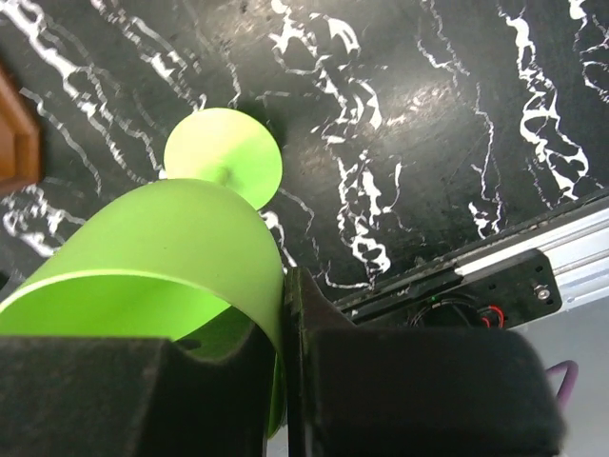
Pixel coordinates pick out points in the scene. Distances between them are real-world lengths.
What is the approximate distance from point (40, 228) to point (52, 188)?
0.04m

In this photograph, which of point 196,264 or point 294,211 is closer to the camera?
point 196,264

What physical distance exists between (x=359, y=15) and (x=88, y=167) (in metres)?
0.23

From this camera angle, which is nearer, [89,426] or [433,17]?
[89,426]

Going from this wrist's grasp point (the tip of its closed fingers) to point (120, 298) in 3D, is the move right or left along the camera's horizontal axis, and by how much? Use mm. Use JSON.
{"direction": "left", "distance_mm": 60}

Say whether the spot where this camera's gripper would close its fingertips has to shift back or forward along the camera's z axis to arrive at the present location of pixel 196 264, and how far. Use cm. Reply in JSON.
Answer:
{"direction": "back", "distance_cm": 6.1}

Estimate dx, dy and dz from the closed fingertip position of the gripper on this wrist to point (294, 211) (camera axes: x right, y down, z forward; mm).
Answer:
(-1, -33, 158)

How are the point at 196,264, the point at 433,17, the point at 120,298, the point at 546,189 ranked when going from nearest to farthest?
the point at 196,264 → the point at 120,298 → the point at 433,17 → the point at 546,189

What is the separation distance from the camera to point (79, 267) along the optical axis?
0.08 metres

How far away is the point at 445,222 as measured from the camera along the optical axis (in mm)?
308

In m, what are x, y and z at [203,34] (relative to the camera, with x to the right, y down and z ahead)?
(-0.069, -0.132, 0.250)

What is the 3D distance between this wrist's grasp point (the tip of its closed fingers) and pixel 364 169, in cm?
16.3

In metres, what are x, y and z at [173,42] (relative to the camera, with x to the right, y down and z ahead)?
(-0.089, -0.129, 0.252)

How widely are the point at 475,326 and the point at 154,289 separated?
0.25 metres

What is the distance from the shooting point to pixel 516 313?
341mm

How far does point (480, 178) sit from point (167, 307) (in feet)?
0.81

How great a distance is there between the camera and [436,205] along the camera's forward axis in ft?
0.99

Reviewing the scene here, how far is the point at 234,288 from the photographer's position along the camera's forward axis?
0.301ft

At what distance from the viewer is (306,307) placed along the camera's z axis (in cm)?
10.0

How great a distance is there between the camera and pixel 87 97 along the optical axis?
0.27 metres

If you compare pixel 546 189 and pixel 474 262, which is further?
pixel 474 262

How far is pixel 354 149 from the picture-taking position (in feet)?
0.93

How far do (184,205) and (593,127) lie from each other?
0.982 ft

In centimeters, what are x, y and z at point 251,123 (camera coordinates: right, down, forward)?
(-3.2, -6.6, 22.6)

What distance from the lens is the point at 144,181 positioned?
299mm

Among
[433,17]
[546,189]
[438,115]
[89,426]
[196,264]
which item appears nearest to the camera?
[89,426]
